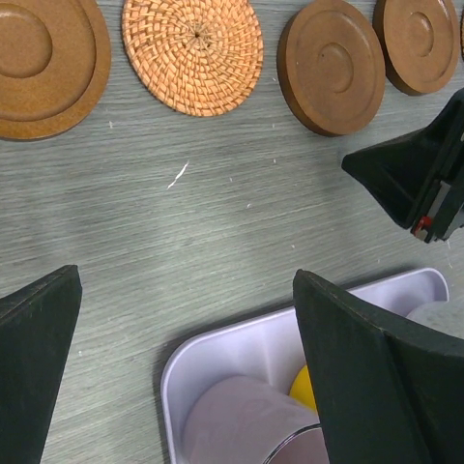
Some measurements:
Operator: Someone wants to drag the woven coaster @ 194,50 to the rimmed coaster @ 418,31. Do they drag it right or left in the picture?
Robot: right
Operator: hey, in this photo is the ringed wooden coaster @ 15,72 on the left or right side of the woven coaster @ 194,50?
Robot: left
Operator: When the rimmed coaster @ 418,31 is moved over to the ringed wooden coaster @ 15,72, does it end up farther from the camera or closer to it?
Robot: closer
